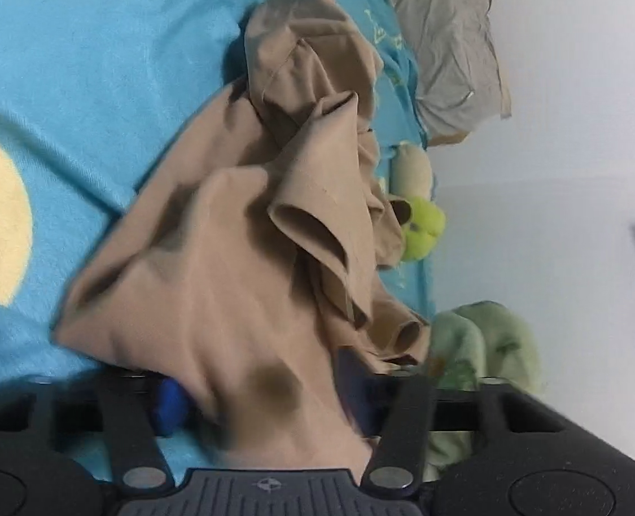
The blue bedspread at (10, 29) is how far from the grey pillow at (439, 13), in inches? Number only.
41.7

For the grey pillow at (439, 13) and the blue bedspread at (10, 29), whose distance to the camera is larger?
grey pillow

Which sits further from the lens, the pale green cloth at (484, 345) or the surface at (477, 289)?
surface at (477, 289)

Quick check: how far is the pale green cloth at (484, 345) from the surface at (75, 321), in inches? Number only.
25.2

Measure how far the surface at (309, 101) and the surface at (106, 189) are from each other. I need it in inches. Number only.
5.0

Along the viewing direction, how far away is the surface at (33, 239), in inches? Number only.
4.4

